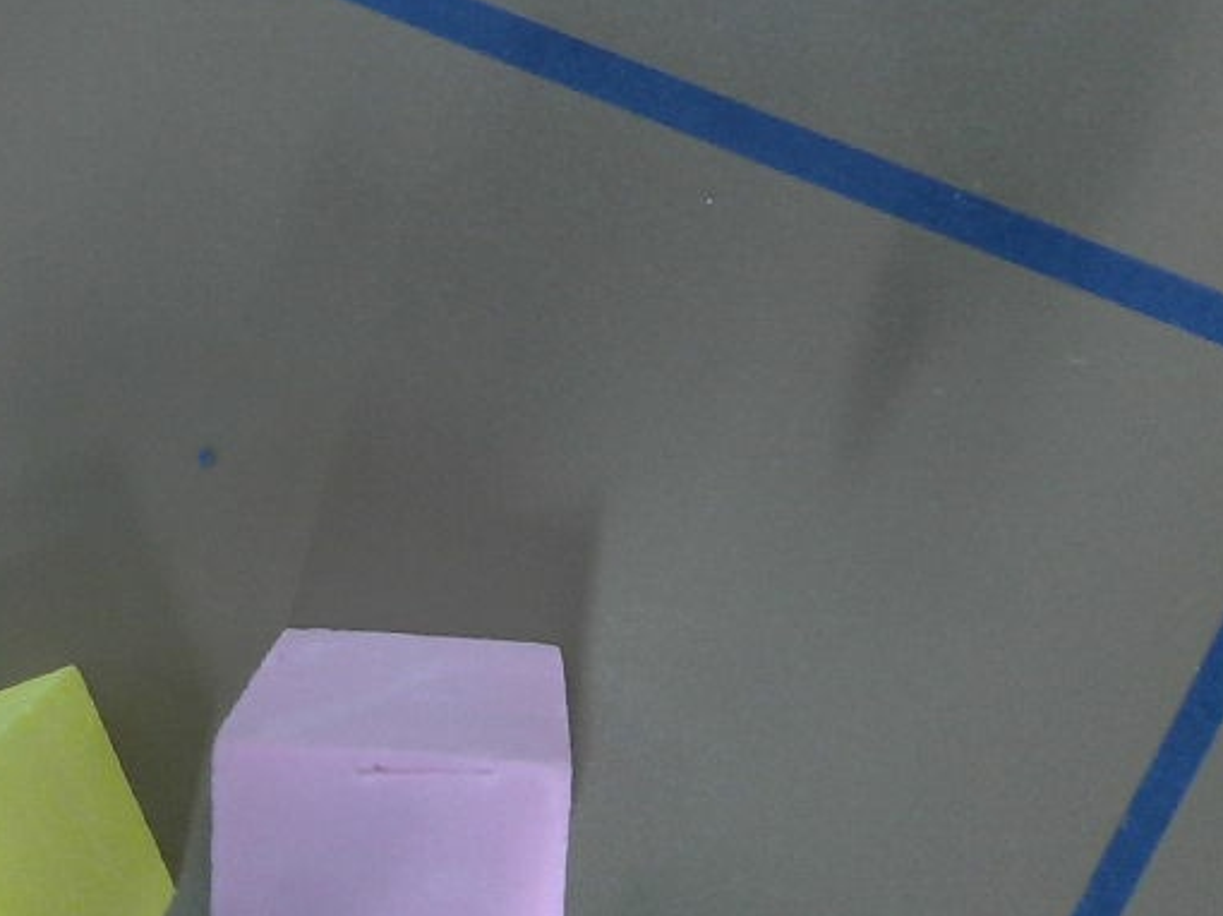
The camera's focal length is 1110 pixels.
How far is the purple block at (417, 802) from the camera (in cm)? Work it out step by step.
True span ~ 6.1 cm
Edges: (214, 802), (569, 802)
Span in pixels = 569 - 214 = 355 px
Distance from the camera = focal length * true span / span in pixels = 1110 * 6.1 / 355 = 19.1 cm
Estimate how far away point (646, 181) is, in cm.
23.8
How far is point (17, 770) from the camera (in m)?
0.221
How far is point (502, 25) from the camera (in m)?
0.236
